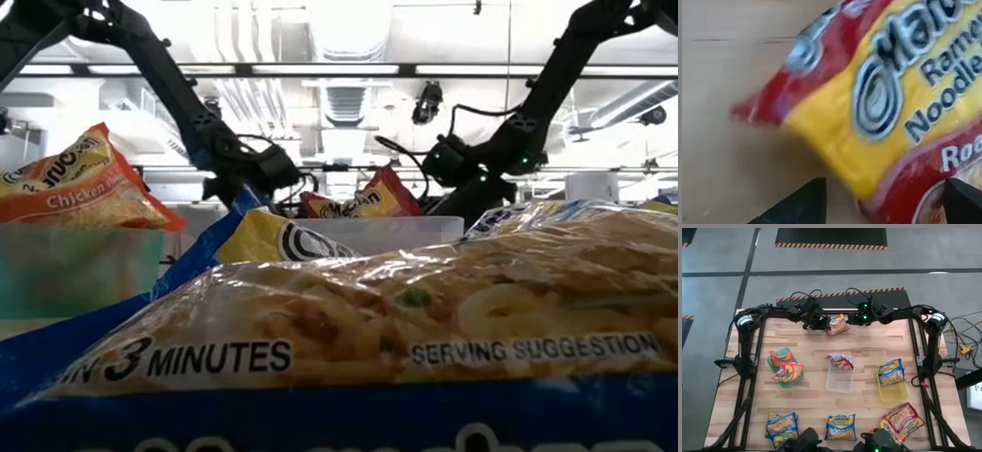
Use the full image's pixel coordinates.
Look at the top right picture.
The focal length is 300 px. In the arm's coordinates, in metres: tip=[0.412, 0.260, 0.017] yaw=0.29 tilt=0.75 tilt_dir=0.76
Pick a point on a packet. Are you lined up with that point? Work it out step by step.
Packet: at (930, 99)
Going straight down, the gripper lands at: (886, 190)
Gap right in the picture ≈ 0.001 m
Gap up in the picture ≈ 0.031 m
Picture right, in the arm's axes = (cos(yaw), sin(yaw)) = (cos(0.29), sin(0.29)) = (0.958, 0.286)
Picture up, in the arm's axes = (-sin(yaw), cos(yaw)) = (-0.286, 0.958)
Move = gap right × picture right + gap up × picture up = 0.001 × (0.958, 0.286) + 0.031 × (-0.286, 0.958) = (-0.008, 0.030) m
New position = tip + move = (0.412, 0.260) + (-0.008, 0.030) = (0.404, 0.290) m
Distance to move = √((-0.008)² + 0.030²) = 0.031 m
Lined up (within 0.02 m)? 0.031 ≥ 0.02, so no
